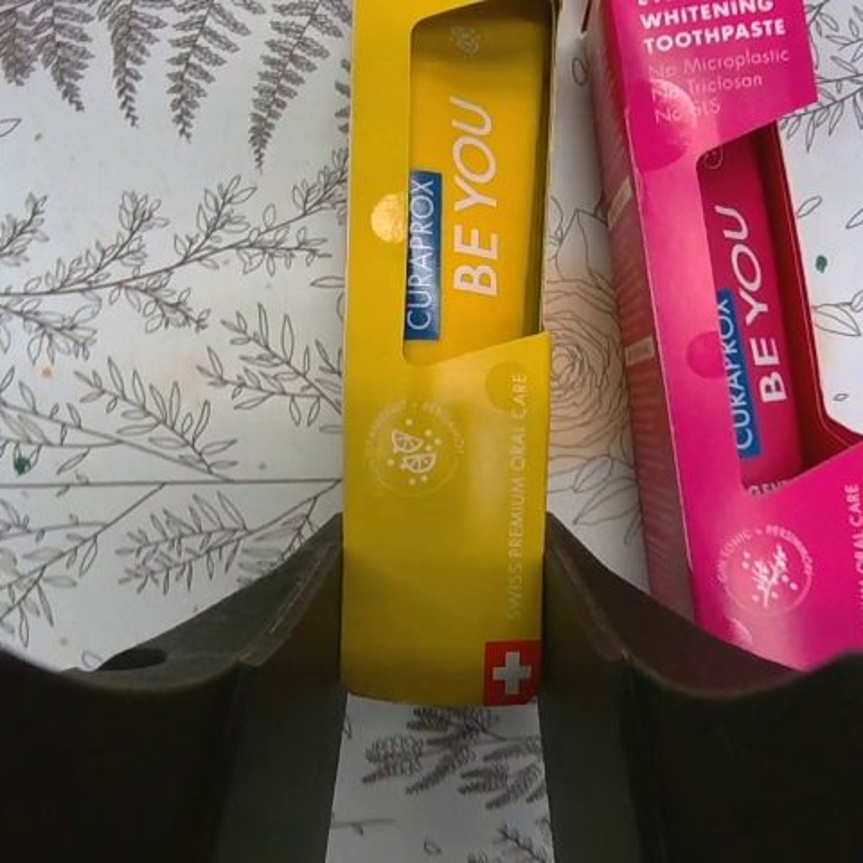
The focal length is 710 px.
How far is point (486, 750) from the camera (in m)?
0.161
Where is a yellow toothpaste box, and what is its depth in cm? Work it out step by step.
Pixel: (446, 346)
Edge pixels: (345, 349), (548, 353)
Size in the image = √((548 - 345)² + (353 - 349)²) = 203 px
Physical size ≈ 3.4 cm
Depth = focal length · physical size / size in the image = 710 · 3.4 / 203 = 11.9 cm
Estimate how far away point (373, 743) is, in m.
0.161
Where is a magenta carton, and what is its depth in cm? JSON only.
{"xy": [759, 489], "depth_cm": 13.0}
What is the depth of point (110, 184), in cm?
16.0
